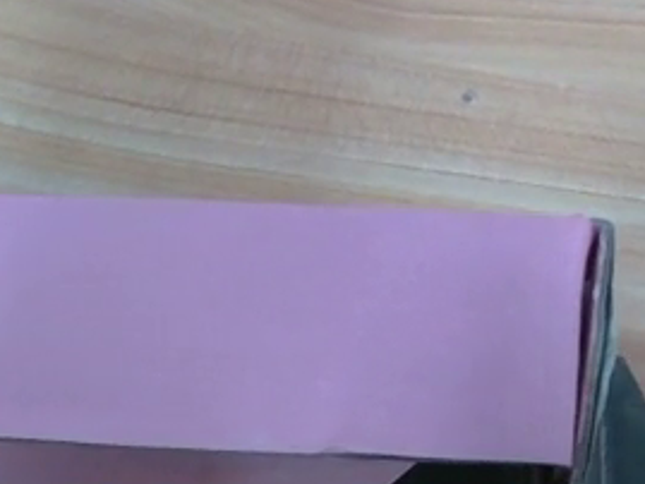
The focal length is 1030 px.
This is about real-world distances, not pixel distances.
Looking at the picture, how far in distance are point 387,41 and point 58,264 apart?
0.346 ft

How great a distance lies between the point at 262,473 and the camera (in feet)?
0.527

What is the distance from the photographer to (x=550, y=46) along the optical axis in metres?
0.184

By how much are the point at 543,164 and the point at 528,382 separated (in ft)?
0.321

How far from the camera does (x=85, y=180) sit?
0.614 feet

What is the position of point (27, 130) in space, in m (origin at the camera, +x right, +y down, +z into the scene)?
(-0.048, -0.019, 0.191)

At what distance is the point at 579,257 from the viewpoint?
89mm

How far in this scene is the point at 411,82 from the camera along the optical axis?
18.5 cm

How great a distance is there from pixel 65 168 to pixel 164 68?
2.4cm

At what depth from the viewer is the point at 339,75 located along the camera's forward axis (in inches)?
7.38

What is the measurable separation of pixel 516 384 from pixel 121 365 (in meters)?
0.033

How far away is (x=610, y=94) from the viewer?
0.180m

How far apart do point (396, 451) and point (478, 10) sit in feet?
0.397

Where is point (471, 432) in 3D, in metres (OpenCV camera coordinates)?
(0.012, 0.016, 0.085)

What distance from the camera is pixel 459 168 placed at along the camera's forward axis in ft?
0.587

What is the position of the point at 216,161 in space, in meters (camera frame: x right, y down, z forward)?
(-0.017, -0.014, 0.185)

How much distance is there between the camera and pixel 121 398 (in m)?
0.091
